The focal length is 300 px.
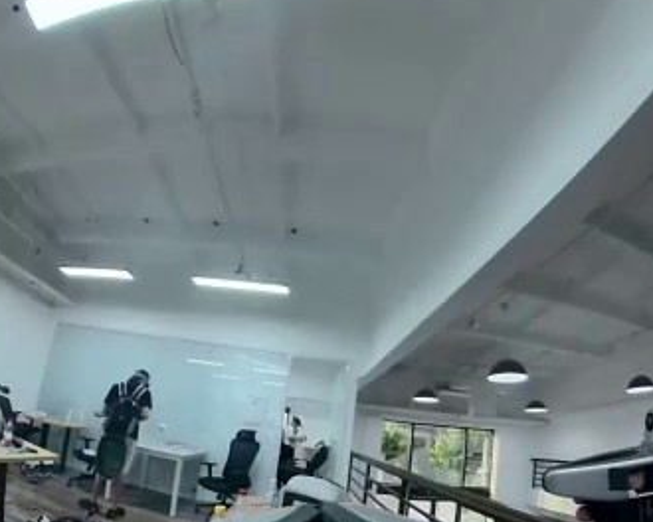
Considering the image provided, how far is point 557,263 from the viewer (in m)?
3.690

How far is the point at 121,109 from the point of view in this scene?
273.8cm

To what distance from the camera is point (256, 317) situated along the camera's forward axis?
4785 millimetres

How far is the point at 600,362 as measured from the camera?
16.459ft

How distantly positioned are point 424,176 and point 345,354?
2871 mm

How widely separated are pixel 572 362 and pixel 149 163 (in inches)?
341.90

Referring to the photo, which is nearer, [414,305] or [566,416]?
[414,305]

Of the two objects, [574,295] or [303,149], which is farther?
[574,295]

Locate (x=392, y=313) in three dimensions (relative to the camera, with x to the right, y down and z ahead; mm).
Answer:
(727, 552, 3197)

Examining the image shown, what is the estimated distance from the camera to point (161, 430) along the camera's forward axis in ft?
10.931

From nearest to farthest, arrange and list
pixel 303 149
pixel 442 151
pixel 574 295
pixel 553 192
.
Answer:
1. pixel 553 192
2. pixel 442 151
3. pixel 303 149
4. pixel 574 295

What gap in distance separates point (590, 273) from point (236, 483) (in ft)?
18.979

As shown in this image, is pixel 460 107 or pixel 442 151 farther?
pixel 442 151

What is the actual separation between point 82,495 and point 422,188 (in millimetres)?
5223

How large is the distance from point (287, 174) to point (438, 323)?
2.293 m

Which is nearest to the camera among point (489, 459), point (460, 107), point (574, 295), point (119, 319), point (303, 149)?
point (460, 107)

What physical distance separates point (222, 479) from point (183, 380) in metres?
1.723

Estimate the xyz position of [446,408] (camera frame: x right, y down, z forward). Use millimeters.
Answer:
(2851, 3288, 6059)

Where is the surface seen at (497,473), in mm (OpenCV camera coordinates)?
(4249, 4807, 5335)

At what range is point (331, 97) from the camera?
2661mm

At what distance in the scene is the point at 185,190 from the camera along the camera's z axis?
12.273 feet

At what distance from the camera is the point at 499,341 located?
537.4cm

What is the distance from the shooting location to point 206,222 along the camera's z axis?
4268 millimetres
